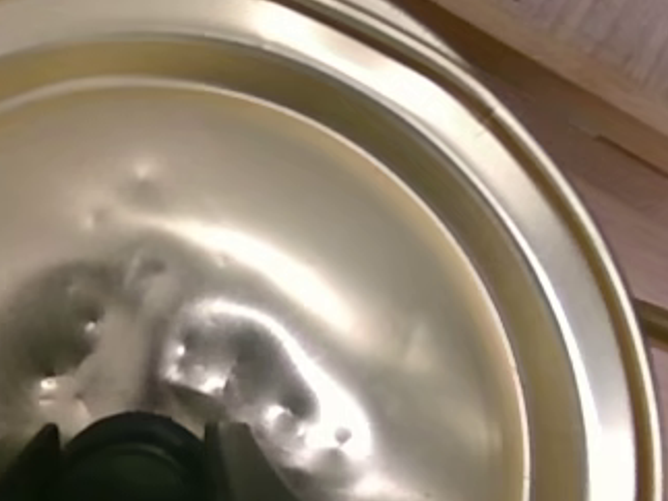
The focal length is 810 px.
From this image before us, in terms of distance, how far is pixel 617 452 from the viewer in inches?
5.55

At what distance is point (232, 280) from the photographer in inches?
5.53

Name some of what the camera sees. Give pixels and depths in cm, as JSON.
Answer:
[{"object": "lid", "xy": [226, 257], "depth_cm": 14.0}]

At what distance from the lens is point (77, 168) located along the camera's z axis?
13.4 cm

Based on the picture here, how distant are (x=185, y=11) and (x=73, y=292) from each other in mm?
52

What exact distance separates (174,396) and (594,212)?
0.142 m

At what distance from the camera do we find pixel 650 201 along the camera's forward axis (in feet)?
0.777

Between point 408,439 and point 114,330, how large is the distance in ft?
0.182

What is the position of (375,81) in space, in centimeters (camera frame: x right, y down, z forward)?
(0.6, -2.8, 13.5)

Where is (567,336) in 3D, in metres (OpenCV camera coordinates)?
(0.038, 0.014, 0.141)

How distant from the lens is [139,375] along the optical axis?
139mm

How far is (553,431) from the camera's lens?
145mm

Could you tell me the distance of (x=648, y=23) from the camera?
225 mm

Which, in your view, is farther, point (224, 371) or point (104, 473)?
point (224, 371)

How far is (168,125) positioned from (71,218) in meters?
0.023

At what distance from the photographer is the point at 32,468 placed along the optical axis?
4.19 inches

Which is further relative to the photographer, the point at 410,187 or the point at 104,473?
the point at 410,187
